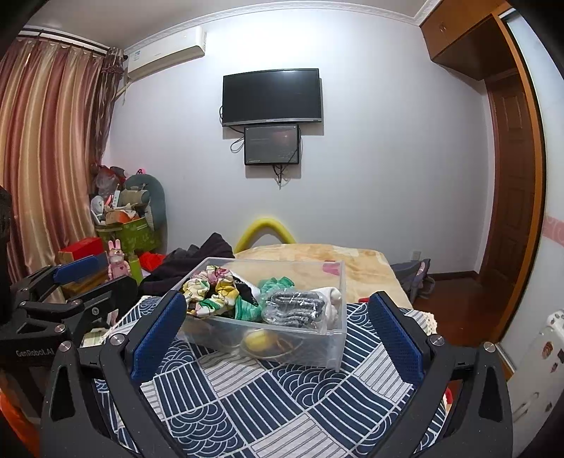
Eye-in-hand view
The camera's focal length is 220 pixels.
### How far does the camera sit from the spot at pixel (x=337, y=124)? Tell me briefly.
4.6 ft or so.

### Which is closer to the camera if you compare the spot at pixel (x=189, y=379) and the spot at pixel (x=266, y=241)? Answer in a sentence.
That would be the spot at pixel (x=189, y=379).

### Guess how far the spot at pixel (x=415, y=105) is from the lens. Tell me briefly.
About 4.1 ft from the camera.

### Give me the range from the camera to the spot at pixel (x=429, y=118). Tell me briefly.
Around 4.1 ft.

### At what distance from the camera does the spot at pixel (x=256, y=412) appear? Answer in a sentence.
I'd estimate 0.6 ft.

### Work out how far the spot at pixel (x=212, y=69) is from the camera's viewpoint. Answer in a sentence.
The spot at pixel (x=212, y=69) sits about 4.5 ft away.

